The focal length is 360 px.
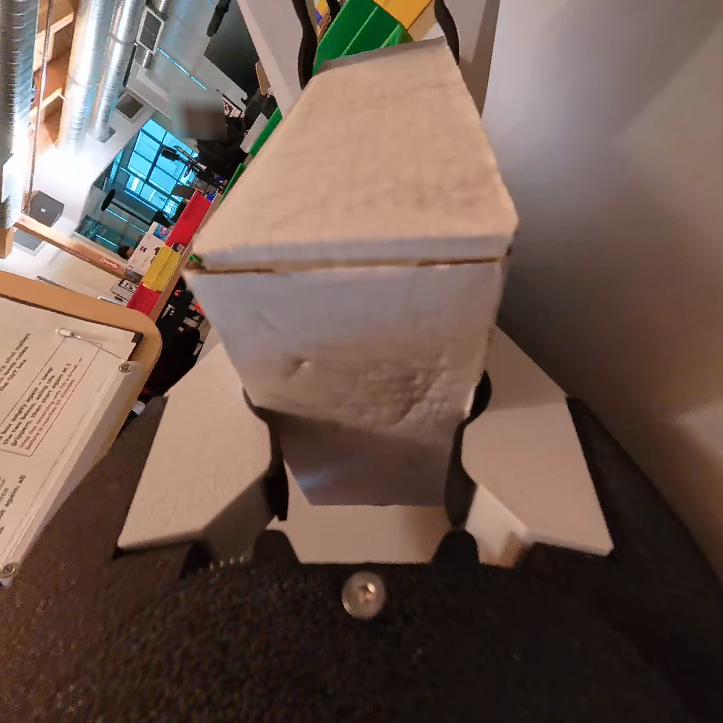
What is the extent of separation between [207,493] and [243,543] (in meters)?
0.01

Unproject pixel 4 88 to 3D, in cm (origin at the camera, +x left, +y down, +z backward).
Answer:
(341.6, -262.5, -339.5)

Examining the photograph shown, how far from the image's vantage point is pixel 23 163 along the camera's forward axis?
14.451ft

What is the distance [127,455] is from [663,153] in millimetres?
205

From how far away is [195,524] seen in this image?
6.4cm

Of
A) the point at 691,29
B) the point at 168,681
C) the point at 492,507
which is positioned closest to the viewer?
the point at 168,681

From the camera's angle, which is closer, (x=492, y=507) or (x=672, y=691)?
(x=672, y=691)

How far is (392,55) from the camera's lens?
12.8cm

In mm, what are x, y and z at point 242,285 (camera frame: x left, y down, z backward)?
(19, -13, -58)

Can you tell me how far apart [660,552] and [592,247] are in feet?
0.40

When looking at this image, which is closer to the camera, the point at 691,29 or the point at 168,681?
the point at 168,681

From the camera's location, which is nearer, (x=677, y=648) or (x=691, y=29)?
(x=677, y=648)

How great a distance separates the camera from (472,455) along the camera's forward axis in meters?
0.08

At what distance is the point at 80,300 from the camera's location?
1.395 ft

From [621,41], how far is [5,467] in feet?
1.85

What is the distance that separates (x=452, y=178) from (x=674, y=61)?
0.18 metres

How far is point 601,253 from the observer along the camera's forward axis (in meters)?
0.14

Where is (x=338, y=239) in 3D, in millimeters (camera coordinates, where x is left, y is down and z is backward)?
(3, -18, -53)

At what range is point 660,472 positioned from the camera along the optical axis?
0.10 metres

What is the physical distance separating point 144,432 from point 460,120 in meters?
0.10

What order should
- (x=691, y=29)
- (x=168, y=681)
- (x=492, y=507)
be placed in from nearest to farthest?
(x=168, y=681), (x=492, y=507), (x=691, y=29)

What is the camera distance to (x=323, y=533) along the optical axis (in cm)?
19.5

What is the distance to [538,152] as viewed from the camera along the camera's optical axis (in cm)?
19.2
